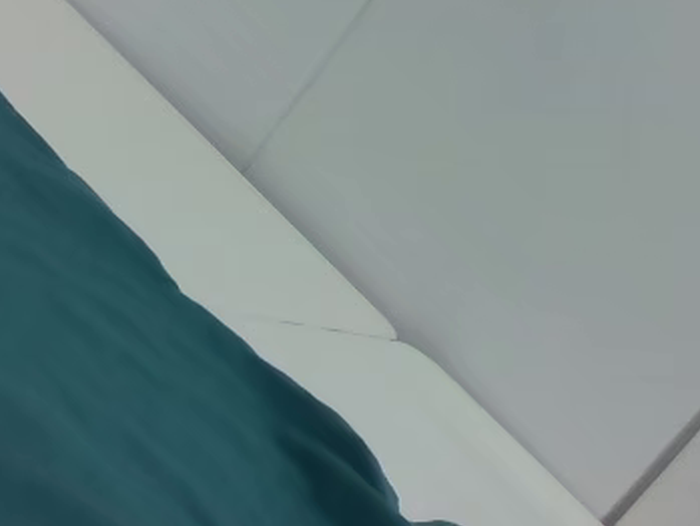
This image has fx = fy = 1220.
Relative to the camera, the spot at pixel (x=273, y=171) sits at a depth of 996 mm.
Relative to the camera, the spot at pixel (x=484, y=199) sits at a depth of 905 mm.
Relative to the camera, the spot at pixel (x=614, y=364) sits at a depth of 846 mm.
